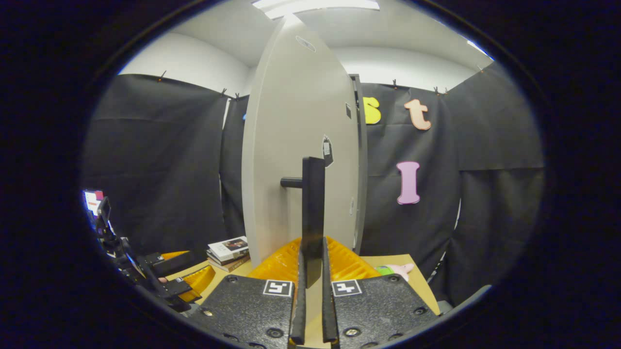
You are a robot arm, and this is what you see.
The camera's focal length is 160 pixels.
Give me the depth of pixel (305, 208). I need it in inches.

Approx. 4.6 in.

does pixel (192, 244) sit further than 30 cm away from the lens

Yes.

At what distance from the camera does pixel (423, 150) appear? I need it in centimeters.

Approx. 79.8 cm.

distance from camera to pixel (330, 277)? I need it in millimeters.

Approx. 73 mm.

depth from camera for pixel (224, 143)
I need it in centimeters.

Approx. 113.4 cm.

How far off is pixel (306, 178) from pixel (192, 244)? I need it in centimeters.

Approx. 127.0 cm.

